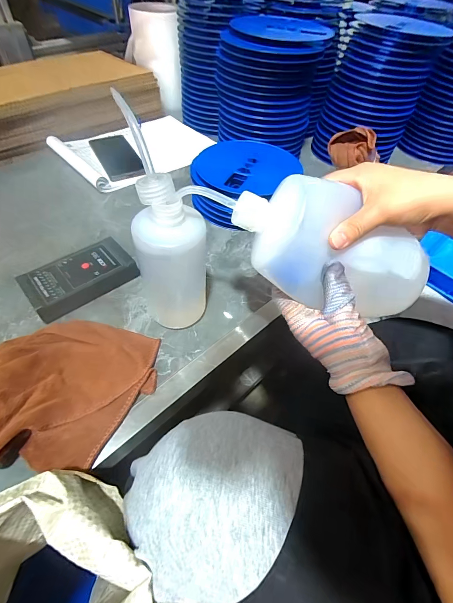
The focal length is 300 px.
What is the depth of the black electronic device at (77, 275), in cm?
39.7
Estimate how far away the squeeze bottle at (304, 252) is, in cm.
28.8
